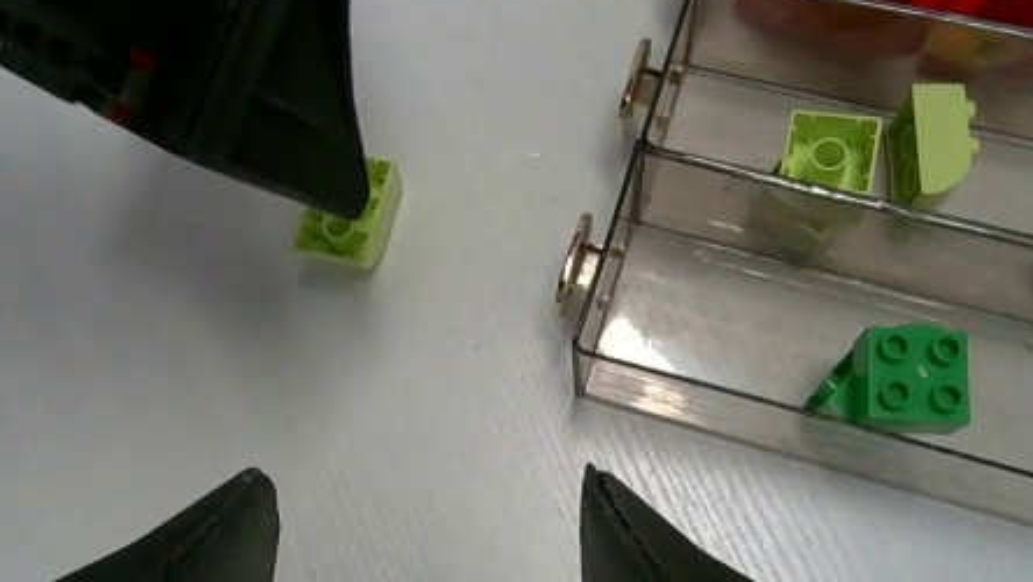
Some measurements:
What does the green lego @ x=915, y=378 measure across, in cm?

~4.8cm

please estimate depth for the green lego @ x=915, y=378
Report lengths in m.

~0.296m

